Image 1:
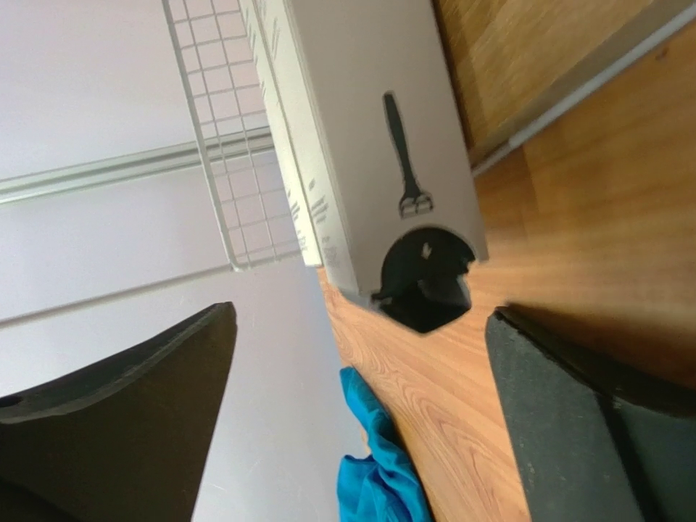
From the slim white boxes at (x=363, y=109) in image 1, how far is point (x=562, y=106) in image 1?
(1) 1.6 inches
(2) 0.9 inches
1

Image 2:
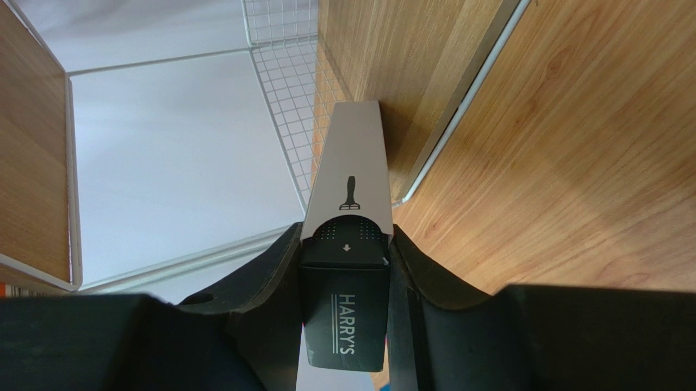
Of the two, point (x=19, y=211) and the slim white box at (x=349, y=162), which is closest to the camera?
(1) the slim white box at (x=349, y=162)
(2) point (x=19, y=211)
1

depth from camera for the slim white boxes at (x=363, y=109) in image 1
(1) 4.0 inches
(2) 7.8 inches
1

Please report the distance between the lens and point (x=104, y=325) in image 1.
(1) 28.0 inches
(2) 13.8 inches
1

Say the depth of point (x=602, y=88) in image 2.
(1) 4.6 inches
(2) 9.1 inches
1

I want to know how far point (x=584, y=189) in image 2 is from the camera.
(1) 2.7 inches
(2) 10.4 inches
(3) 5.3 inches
3

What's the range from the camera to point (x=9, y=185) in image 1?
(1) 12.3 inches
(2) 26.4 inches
2

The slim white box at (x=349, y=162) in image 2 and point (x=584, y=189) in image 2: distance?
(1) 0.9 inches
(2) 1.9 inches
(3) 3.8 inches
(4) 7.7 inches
3

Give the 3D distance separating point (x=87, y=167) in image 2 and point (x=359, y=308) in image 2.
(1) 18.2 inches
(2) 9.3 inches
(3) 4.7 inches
1

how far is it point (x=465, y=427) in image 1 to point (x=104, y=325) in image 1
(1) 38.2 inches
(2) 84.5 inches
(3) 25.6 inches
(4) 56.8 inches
3

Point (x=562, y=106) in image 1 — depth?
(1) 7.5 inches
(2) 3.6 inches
2

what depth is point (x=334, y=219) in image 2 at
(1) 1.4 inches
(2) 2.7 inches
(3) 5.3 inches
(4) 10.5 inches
3

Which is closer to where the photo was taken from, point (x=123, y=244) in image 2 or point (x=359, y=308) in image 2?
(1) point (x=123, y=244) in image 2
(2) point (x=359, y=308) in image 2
2

